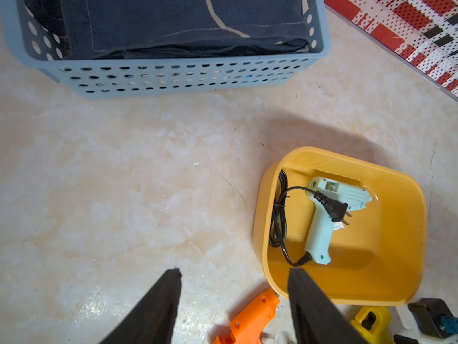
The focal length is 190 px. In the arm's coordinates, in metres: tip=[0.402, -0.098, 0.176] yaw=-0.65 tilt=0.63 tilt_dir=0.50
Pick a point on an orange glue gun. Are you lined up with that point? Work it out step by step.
Orange glue gun: at (250, 321)
Where the gripper would land if it went straight down: (197, 224)
Error right in the image ≈ 0.065 m
Error up in the image ≈ -0.110 m
Image right, in the arm's axes = (cos(yaw), sin(yaw)) = (cos(-0.65), sin(-0.65)) = (0.796, -0.605)
Image up, in the arm's axes = (-sin(yaw), cos(yaw)) = (0.605, 0.796)
Move = error right × image right + error up × image up = 0.065 × (0.796, -0.605) + (-0.110) × (0.605, 0.796) = (-0.015, -0.127) m
Goal = tip + move = (0.402, -0.098) + (-0.015, -0.127) = (0.387, -0.225) m
Distance to move = √((-0.015)² + (-0.127)²) = 0.128 m
Lined up (within 0.02 m)? 0.128 ≥ 0.02, so no
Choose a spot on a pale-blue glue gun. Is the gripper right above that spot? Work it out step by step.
Pale-blue glue gun: at (348, 194)
Where the gripper would land if it went straight down: (197, 224)
Error right in the image ≈ 0.213 m
Error up in the image ≈ 0.037 m
Image right, in the arm's axes = (cos(yaw), sin(yaw)) = (cos(-0.65), sin(-0.65)) = (0.796, -0.605)
Image up, in the arm's axes = (-sin(yaw), cos(yaw)) = (0.605, 0.796)
Move = error right × image right + error up × image up = 0.213 × (0.796, -0.605) + 0.037 × (0.605, 0.796) = (0.192, -0.099) m
Goal = tip + move = (0.402, -0.098) + (0.192, -0.099) = (0.594, -0.197) m
Distance to move = √(0.192² + (-0.099)²) = 0.216 m
Lined up (within 0.02 m)? 0.216 ≥ 0.02, so no
